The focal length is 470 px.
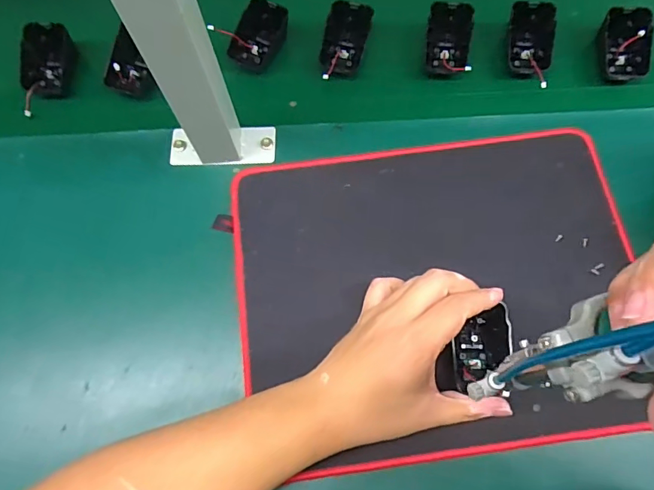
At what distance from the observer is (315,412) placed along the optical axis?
12.56 inches

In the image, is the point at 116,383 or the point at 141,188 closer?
the point at 116,383

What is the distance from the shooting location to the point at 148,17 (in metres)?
0.270

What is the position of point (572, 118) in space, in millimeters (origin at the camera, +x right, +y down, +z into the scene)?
(247, -127, 467)

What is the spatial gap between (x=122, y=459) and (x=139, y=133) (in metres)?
0.307

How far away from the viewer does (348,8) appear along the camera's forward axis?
457 millimetres

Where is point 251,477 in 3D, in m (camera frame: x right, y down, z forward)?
(-0.049, 0.152, 0.309)

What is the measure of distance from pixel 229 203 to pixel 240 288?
0.080 metres

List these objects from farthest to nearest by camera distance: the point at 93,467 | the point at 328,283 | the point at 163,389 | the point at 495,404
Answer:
the point at 328,283
the point at 163,389
the point at 495,404
the point at 93,467

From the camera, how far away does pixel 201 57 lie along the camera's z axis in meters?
0.314

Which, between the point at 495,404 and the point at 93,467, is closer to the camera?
the point at 93,467

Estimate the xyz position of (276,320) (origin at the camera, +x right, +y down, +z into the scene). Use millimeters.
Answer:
(-44, 66, 408)

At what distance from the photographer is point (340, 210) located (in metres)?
0.434

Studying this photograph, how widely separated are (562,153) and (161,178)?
37.7 centimetres

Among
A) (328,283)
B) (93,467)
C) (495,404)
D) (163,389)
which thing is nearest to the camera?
(93,467)

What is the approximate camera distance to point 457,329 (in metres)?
0.326

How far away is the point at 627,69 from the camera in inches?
17.97

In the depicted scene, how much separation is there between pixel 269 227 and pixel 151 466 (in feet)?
0.676

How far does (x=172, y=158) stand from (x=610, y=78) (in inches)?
17.08

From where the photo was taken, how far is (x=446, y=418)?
33.6 centimetres

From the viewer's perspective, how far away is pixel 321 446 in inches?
12.48

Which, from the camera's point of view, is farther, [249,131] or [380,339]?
[249,131]

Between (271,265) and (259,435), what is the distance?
147mm
